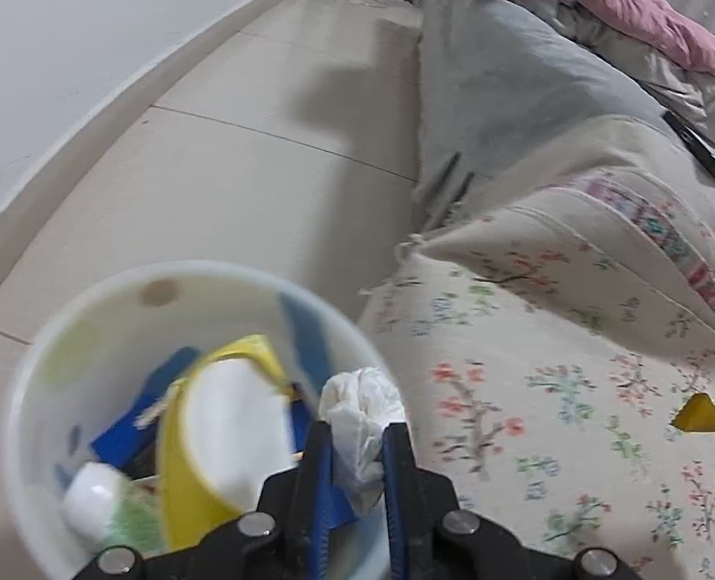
- Who is nearer to the camera, the round white plastic bin at [32, 376] or pixel [600, 354]?
A) the round white plastic bin at [32, 376] B) pixel [600, 354]
- A
- I need to know which of the floral-covered bed at [561, 391] and the crumpled white tissue wad at [359, 410] is farther from the camera.
A) the floral-covered bed B) the crumpled white tissue wad
- A
- Measure how much further back pixel [597, 24] is relative to pixel [262, 446].
A) 599 mm B) 3945 mm C) 1123 mm D) 2105 mm
- A
- Can you tell how far pixel [279, 223] is from the camera?
A) 720 mm B) 206 mm C) 385 mm D) 111 mm
- A
- Distance from camera to pixel [607, 168]: does it exceed 400 mm?
A) No B) Yes
- A
- How far back is pixel [285, 264] relative to pixel [1, 100], as seen by the camera?
A) 2019 mm B) 286 mm C) 548 mm D) 1052 mm
- B
- How far do you reckon the round white plastic bin at [32, 376] is from the floral-covered bed at [561, 391]?
A) 431 mm B) 270 mm
- B
- Checking: how far is pixel [262, 446] from the crumpled white tissue wad at [359, 410]?
A) 48 mm B) 84 mm
- B
